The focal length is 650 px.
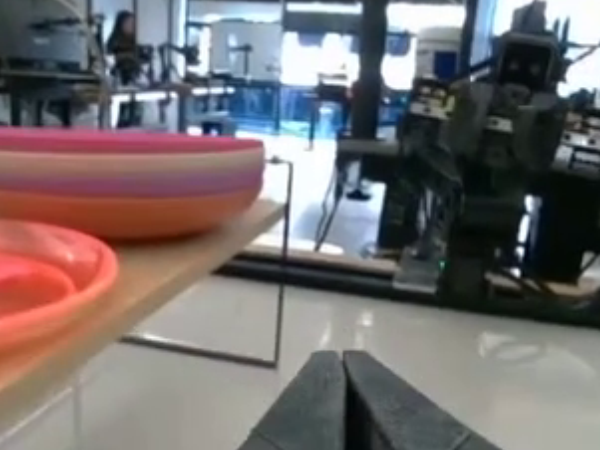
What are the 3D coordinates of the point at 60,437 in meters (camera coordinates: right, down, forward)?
(-0.168, 0.148, 0.436)

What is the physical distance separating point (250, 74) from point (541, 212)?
3.984m

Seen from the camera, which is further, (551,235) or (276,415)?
(551,235)

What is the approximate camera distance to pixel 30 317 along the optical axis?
0.212 metres

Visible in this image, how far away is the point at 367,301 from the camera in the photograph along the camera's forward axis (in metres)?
0.738

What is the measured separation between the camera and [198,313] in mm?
675

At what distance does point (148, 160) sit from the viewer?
0.333 metres

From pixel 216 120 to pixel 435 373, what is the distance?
4.374 m

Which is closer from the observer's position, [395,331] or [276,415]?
[276,415]

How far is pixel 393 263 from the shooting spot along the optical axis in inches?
33.74

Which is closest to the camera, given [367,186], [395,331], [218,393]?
[218,393]

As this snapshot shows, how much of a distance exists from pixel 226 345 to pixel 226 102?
436.4 cm

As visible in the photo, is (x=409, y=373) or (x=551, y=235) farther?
(x=551, y=235)

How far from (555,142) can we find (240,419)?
34.9 cm

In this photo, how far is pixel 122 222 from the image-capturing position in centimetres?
33.9

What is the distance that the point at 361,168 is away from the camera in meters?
1.124

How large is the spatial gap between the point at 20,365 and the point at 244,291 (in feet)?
1.789

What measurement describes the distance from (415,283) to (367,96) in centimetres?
52.0

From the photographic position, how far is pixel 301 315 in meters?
0.685

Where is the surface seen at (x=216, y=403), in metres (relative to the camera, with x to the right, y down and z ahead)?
(-0.066, 0.141, 0.497)

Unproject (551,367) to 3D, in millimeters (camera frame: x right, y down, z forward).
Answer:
(235, 134, 599)

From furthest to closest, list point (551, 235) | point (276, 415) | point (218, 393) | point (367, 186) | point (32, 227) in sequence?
1. point (367, 186)
2. point (551, 235)
3. point (218, 393)
4. point (32, 227)
5. point (276, 415)

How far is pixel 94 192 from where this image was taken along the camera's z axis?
32.7cm
